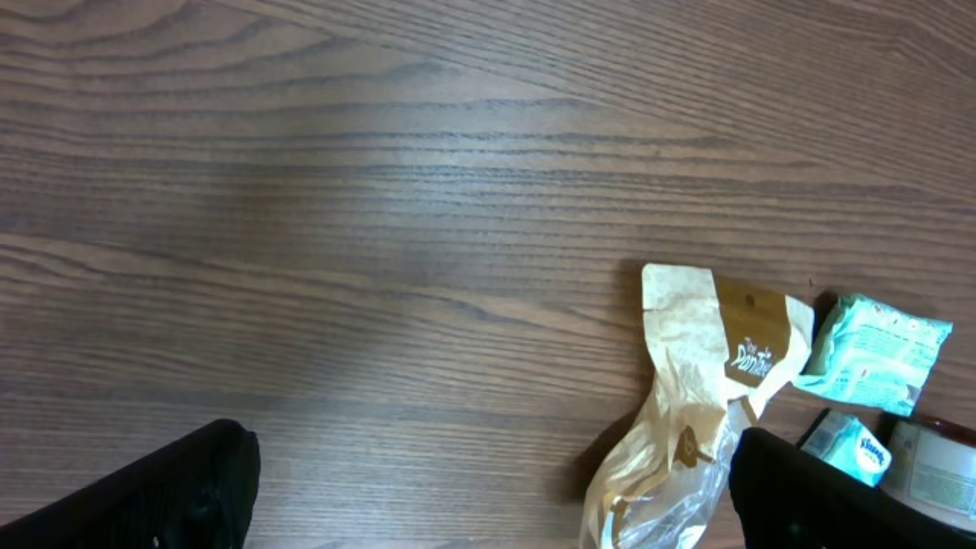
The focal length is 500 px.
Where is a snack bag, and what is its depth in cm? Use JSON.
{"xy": [726, 328], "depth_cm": 28.1}
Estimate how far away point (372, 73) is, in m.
0.25
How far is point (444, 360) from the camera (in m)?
0.29
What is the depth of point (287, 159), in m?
0.25
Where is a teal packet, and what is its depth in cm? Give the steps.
Position in the image: (879, 343)
Endpoints: (858, 403), (888, 307)
Span in pixels = sqrt((888 - 858)^2 + (403 - 307)^2) = 101 px
Actual span: about 7.2 cm
Distance from the camera = focal length * actual span / span in pixels = 500 * 7.2 / 101 = 35.6 cm
